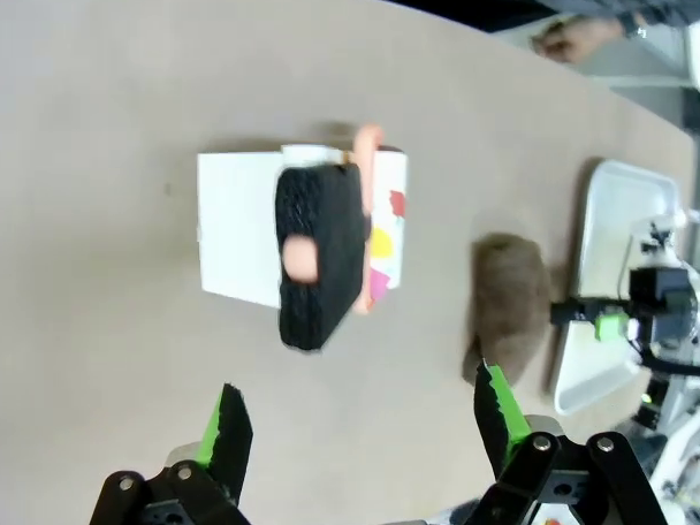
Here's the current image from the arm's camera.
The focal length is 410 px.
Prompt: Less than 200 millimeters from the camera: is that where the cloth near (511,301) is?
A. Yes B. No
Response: B

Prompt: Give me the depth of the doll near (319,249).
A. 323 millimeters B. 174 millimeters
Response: B

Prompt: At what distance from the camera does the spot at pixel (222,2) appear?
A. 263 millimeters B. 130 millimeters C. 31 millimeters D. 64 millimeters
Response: A

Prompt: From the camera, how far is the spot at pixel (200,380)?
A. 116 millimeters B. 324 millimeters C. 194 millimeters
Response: B

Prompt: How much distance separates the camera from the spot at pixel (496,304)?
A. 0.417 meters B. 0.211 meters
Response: A

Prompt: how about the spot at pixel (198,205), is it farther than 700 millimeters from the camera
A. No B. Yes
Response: A

